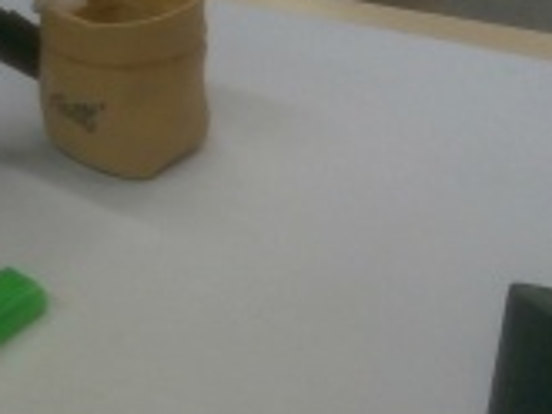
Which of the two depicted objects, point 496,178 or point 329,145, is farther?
point 329,145

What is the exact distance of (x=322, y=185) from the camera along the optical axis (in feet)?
1.13

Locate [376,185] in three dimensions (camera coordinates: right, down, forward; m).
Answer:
(0.044, -0.009, 0.344)

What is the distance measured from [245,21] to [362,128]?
0.552 feet

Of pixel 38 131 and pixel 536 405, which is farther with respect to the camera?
pixel 38 131

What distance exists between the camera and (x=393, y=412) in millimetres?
232

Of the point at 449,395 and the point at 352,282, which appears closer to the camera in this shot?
the point at 449,395

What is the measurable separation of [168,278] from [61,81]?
112 millimetres

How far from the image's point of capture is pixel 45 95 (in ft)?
1.13

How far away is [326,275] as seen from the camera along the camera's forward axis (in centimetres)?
28.8

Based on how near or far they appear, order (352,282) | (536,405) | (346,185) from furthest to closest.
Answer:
(346,185) → (352,282) → (536,405)

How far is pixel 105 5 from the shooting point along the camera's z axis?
353 millimetres

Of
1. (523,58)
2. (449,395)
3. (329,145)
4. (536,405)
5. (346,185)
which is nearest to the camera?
(536,405)

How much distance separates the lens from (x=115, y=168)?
1.121 feet

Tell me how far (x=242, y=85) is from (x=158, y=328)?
0.21 metres

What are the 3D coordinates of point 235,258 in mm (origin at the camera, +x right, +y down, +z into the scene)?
(-17, 21, 296)

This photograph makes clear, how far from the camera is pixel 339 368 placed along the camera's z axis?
247mm

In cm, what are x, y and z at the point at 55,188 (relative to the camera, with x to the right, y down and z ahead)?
(-10.6, -0.9, 33.9)

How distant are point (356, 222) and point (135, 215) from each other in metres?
0.10

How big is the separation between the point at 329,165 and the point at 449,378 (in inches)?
5.51

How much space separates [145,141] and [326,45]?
18.5cm

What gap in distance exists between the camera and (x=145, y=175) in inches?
13.56

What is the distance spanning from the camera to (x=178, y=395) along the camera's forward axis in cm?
23.3
